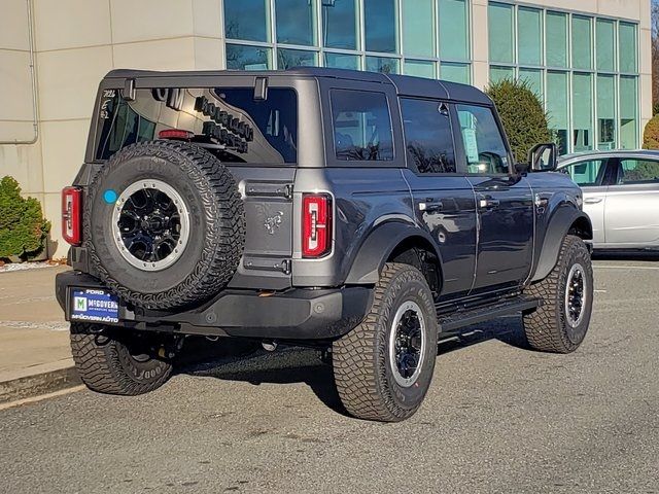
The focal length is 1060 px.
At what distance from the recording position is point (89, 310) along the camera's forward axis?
639cm

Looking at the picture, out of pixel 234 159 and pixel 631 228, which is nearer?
pixel 234 159

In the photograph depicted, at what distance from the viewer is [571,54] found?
2516 centimetres

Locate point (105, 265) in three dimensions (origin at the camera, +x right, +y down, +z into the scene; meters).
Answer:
(-1.26, 0.10, 5.99)

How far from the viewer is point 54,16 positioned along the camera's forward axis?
54.1 feet

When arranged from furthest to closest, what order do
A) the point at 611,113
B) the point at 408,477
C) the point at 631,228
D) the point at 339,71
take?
1. the point at 611,113
2. the point at 631,228
3. the point at 339,71
4. the point at 408,477

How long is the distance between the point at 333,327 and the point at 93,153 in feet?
6.76

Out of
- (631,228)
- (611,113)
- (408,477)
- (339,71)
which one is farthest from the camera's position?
(611,113)

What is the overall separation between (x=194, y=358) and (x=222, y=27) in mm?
8298

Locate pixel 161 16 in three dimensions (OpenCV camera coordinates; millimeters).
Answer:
(-2447, -3346, 15438)

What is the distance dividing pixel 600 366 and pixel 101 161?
4.03m

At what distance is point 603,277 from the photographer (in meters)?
13.8

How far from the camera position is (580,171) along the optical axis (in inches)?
608

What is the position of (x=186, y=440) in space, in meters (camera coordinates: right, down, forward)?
(-0.82, 1.12, 6.11)

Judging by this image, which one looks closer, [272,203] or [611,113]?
[272,203]

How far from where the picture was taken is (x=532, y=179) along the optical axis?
8.55m

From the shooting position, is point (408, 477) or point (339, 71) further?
point (339, 71)

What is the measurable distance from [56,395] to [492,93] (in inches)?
561

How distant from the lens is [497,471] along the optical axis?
17.8 feet

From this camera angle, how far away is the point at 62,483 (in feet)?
17.6

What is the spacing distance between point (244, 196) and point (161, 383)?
2.11m

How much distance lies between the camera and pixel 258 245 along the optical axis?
5.98 metres

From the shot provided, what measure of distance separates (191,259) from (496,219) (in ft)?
9.27
